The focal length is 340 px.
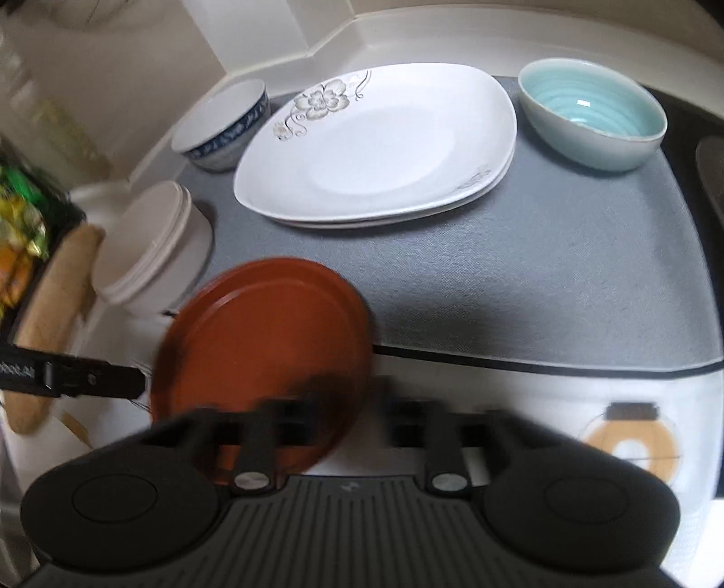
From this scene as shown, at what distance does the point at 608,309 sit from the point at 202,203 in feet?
1.175

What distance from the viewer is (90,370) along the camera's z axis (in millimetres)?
141

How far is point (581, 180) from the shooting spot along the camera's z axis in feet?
0.620

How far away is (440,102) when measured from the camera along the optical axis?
0.247 metres

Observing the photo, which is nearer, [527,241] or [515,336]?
[515,336]

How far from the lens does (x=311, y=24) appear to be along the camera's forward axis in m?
0.314

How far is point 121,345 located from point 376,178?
0.893 feet

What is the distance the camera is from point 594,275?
160mm

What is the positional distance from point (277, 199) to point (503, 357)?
0.186m

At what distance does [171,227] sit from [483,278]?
0.224 meters

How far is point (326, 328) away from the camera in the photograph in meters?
0.179

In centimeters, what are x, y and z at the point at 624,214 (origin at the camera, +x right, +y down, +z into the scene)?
(17.9, -6.1, 16.8)

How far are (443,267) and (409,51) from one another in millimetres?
365

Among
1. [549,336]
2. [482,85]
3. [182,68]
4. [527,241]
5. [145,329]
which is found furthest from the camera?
[182,68]

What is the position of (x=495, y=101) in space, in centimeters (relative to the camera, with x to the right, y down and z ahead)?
(10.3, -15.5, 20.6)

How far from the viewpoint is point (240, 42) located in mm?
332

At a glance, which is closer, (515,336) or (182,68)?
(515,336)

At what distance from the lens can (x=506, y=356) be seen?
16.0 centimetres

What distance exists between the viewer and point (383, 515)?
49 mm

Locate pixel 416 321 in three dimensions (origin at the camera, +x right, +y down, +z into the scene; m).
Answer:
(0.032, 0.009, 0.184)

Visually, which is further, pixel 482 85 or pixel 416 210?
pixel 482 85

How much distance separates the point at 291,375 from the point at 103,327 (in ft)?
0.868

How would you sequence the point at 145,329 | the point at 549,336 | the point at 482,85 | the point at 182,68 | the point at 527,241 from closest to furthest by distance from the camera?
the point at 549,336 < the point at 527,241 < the point at 482,85 < the point at 145,329 < the point at 182,68
